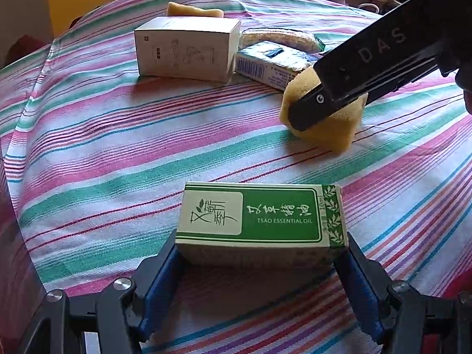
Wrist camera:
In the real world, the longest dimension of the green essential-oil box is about 6.9 centimeters.
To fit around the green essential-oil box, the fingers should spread 3.7 centimeters.
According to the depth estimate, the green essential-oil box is 9.7 centimeters from the camera.
